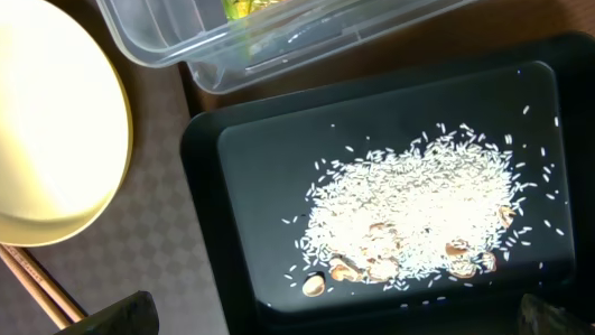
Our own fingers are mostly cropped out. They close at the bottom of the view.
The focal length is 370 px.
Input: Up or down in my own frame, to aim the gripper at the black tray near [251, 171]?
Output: down
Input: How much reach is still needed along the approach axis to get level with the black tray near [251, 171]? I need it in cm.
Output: ~18.5 centimetres
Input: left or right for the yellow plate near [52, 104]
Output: left
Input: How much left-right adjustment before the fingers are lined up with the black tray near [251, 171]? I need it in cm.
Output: left: 6.2 centimetres
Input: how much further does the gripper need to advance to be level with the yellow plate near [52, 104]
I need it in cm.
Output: ~20.6 centimetres
